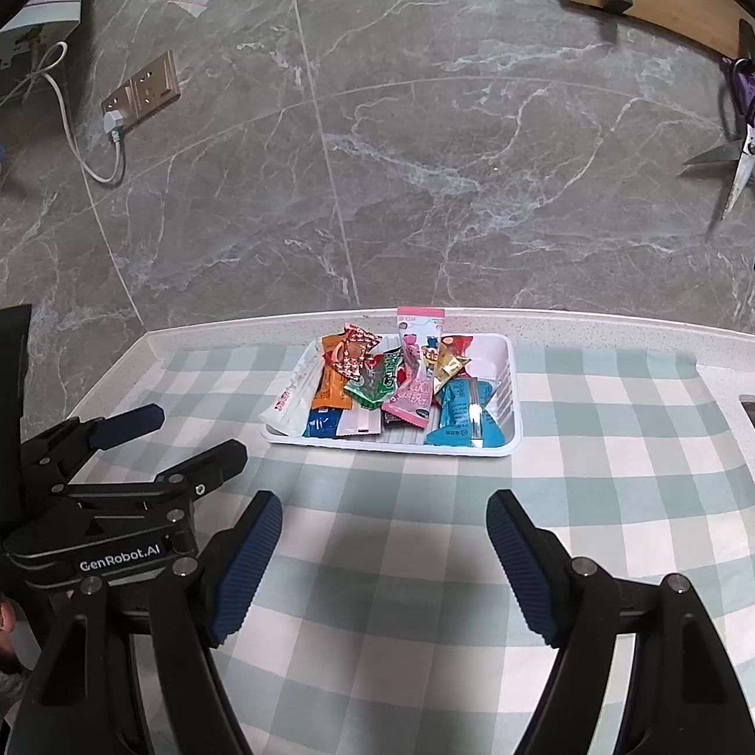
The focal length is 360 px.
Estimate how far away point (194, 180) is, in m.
0.383
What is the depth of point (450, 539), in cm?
28.8
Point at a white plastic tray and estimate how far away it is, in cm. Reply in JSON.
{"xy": [492, 352], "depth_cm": 44.6}
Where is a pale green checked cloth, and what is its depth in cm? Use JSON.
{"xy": [383, 635], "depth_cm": 23.3}
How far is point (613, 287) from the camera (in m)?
0.378
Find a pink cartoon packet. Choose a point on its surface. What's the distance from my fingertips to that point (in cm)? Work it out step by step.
Where the fingertips would meet: pixel (386, 500), depth ≈ 12.9 cm
Pink cartoon packet: pixel (418, 323), depth ≈ 35.7 cm
Ahead = object depth − fingertip depth = 35.7 − 12.9 = 22.8 cm
Right of the fingertips ≈ 3.4 cm
Down from the fingertips ≈ -11.7 cm
Distance = √(ahead² + right² + down²) = √(22.8² + 3.4² + (-11.7)²) = 25.9 cm
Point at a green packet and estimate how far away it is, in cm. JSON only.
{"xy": [376, 384], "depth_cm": 38.7}
